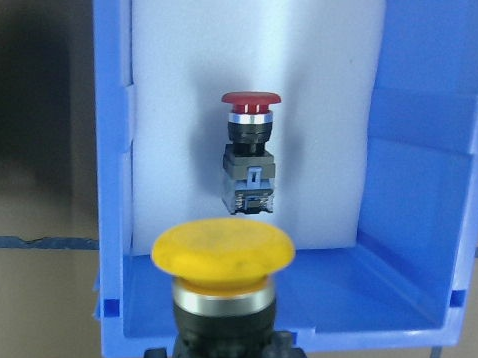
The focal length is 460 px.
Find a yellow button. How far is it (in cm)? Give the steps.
Pixel: (225, 253)
Edges: (152, 255), (294, 255)
Size in pixels = 294 − 152 = 142 px
Physical size ≈ 4.4 cm
Depth = focal length × physical size / size in pixels = 460 × 4.4 / 142 = 14.3 cm
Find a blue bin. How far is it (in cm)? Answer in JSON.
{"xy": [390, 292], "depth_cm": 31.7}
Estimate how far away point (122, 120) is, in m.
0.223
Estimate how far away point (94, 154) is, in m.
0.347
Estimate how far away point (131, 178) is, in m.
0.328
